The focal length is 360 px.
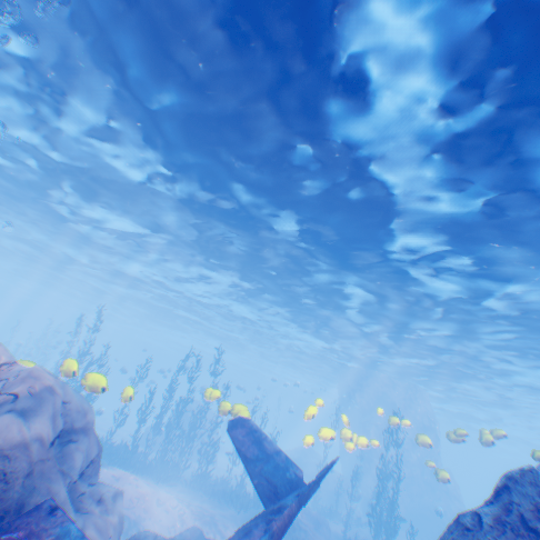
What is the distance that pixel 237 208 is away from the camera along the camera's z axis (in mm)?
16752

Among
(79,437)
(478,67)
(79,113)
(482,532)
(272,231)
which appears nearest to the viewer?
(482,532)

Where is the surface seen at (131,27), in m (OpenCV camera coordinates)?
(-3.82, -6.76, 9.58)

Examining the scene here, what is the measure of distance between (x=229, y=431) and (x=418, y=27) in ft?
35.7

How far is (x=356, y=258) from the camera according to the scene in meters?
17.5

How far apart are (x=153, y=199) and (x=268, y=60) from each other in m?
11.4

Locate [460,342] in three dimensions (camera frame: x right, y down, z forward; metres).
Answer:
(12.78, 4.77, 23.48)

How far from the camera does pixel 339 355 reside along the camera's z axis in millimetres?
37513

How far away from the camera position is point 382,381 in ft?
127

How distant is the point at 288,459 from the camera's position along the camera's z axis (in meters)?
9.97

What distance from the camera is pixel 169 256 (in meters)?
26.0

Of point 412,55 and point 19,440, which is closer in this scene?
point 19,440

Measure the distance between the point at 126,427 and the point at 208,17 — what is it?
137 ft

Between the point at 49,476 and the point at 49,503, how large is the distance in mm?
1349

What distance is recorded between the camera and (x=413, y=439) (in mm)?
36329

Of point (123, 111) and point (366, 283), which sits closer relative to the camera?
point (123, 111)

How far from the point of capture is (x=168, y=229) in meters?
21.7

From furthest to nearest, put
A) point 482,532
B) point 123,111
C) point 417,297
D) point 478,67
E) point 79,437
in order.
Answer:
point 417,297 > point 123,111 > point 79,437 > point 478,67 > point 482,532

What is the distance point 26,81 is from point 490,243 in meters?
18.5

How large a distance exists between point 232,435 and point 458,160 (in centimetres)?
1006

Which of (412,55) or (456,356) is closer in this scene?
(412,55)

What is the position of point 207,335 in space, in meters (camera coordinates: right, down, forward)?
(-8.60, 8.79, 51.29)

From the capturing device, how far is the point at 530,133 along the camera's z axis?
8492 mm
